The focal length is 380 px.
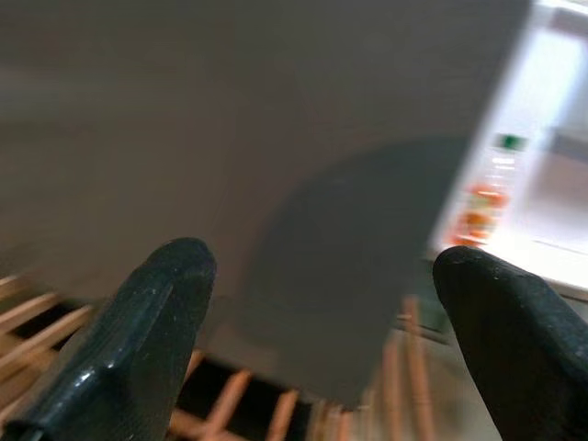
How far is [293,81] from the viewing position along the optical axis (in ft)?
0.740

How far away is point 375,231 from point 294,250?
0.058 metres

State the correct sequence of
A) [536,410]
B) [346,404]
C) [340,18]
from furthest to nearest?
[346,404] → [340,18] → [536,410]

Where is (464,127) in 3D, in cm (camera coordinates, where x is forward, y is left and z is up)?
(21.4, -9.7, 5.4)

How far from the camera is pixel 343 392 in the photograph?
307mm

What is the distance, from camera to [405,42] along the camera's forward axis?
8.07 inches

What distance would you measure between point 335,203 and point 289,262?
56 mm

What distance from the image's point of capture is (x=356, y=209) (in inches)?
9.67

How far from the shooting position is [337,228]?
9.97 inches

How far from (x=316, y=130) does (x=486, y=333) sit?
0.176 m

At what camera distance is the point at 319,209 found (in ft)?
0.824

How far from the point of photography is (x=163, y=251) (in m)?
0.085

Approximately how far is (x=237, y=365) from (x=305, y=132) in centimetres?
20.4

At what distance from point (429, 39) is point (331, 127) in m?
0.071

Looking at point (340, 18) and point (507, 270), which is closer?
point (507, 270)

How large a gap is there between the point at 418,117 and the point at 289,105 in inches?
3.03

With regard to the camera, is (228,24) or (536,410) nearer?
(536,410)

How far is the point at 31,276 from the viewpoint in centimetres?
33.6

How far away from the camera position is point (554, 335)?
61 mm

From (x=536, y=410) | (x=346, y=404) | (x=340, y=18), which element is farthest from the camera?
(x=346, y=404)

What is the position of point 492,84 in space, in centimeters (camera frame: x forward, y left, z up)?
(20.3, -10.7, 7.4)

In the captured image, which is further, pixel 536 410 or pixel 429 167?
pixel 429 167

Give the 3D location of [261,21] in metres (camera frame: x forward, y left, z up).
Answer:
(0.217, 0.020, 0.116)
